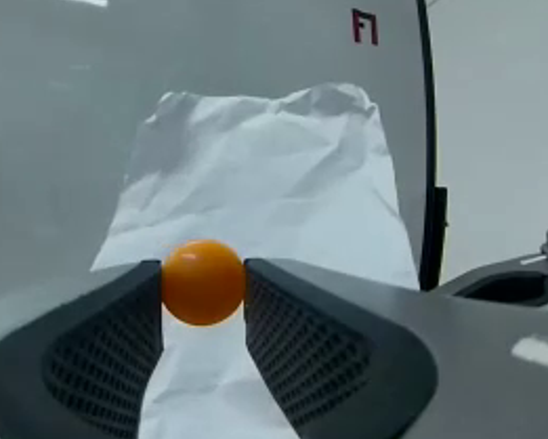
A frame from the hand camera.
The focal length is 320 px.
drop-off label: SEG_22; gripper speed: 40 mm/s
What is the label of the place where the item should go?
SEG_22
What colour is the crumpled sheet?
The crumpled sheet is white.
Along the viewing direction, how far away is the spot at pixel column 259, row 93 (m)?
about 0.390 meters
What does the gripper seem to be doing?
It seems to be gripping a ball, perhaps to pick it up or put it down.
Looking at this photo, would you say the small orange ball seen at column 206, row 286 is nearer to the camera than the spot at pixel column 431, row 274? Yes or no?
yes
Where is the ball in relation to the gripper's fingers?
The ball is between the tips of the two gripper fingers.
